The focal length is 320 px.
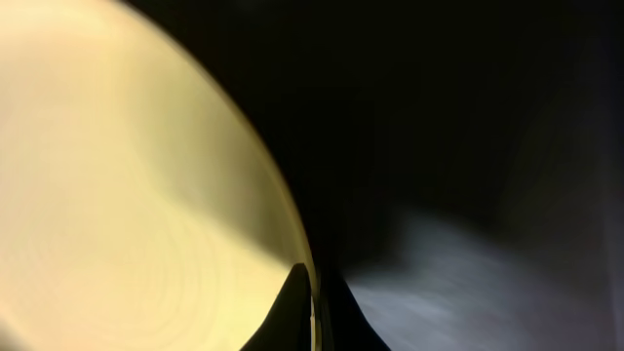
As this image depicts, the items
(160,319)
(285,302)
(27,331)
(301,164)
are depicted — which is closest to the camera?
(285,302)

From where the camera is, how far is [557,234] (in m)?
0.080

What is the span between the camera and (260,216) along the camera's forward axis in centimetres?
9.8

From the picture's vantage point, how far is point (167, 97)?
0.094m

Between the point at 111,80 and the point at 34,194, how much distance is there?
0.058 metres

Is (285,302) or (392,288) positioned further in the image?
(392,288)

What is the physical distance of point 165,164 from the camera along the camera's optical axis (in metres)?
0.100

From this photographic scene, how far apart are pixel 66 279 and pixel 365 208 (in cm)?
12.1

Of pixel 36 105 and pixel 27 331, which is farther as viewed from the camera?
pixel 27 331

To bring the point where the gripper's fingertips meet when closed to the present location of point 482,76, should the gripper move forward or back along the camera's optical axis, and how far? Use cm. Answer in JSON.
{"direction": "back", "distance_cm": 2.0}

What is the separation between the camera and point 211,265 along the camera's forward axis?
0.349 ft

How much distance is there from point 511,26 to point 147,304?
0.142 metres

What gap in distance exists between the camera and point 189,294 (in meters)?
0.112

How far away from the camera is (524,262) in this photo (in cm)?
8.4

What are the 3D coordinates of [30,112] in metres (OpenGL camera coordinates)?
(-0.095, 0.021, -0.107)

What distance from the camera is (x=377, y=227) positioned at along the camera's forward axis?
91mm

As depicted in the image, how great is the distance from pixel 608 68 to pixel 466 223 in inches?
1.81

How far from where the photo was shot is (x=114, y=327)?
125mm

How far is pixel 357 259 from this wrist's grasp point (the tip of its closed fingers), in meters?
0.017

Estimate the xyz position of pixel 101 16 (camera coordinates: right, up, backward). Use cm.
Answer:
(-6.1, 4.6, -9.1)

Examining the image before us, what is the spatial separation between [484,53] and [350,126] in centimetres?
3.6

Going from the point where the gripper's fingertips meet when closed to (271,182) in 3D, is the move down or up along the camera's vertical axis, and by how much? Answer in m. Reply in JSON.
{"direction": "up", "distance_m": 0.032}

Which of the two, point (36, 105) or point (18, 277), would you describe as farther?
point (18, 277)

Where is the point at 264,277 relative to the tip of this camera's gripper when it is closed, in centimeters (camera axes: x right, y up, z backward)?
(-1.4, 0.1, -0.8)

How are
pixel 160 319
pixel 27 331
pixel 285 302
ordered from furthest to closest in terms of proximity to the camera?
pixel 27 331, pixel 160 319, pixel 285 302

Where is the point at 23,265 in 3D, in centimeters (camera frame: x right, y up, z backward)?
(-11.6, -3.7, -12.7)

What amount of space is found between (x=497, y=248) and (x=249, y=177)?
0.072 m
